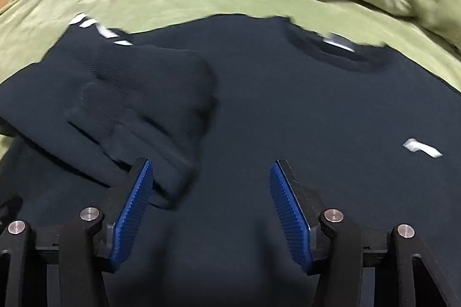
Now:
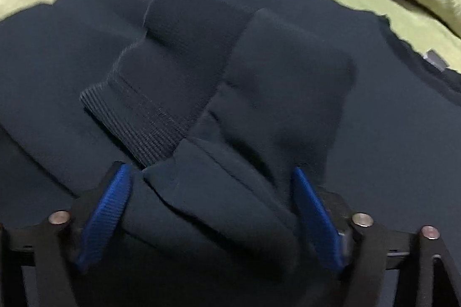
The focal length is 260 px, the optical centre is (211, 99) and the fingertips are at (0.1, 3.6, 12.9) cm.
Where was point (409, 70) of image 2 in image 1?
[308, 56]
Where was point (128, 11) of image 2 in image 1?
[88, 60]
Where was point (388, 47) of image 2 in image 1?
[287, 41]
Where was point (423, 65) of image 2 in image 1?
[322, 48]
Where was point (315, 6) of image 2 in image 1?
[229, 23]
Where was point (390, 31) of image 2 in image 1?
[293, 27]
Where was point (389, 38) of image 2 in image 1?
[288, 34]
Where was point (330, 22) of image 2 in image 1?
[238, 34]
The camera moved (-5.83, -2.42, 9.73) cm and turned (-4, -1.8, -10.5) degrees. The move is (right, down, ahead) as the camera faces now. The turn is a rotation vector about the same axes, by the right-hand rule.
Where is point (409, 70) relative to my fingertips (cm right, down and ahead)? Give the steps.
Same point in image 1: (308, 56)
Lens distortion: too large to triangulate
Depth ≈ 19.9 cm
Right of the camera ≈ 19.4 cm
Down from the camera ≈ -2.8 cm
Offset = (right, down, depth) − fingertips = (19.4, -2.8, 19.9) − (0.1, 3.6, 12.9) = (19.3, -6.4, 7.0) cm
Between the fingers? no
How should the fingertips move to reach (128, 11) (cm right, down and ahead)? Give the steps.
Same point in image 1: (88, 60)
Lens distortion: too large to triangulate
Depth ≈ 16.7 cm
Right of the camera ≈ -5.7 cm
Down from the camera ≈ -6.2 cm
Offset = (right, down, depth) − fingertips = (-5.7, -6.2, 16.7) − (0.1, 3.6, 12.9) = (-5.8, -9.8, 3.8) cm
Between the fingers? no
